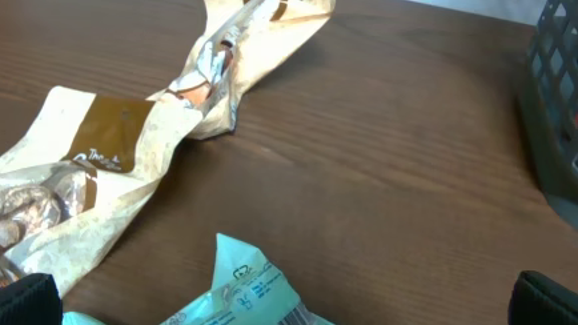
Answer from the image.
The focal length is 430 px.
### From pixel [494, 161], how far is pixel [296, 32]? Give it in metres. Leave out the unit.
0.195

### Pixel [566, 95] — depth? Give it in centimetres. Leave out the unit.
32.2

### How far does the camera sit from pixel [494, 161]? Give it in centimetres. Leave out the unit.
36.5

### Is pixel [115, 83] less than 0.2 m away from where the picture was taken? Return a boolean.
False

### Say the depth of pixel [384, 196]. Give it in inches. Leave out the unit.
12.6

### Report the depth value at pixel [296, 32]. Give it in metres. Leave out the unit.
0.354

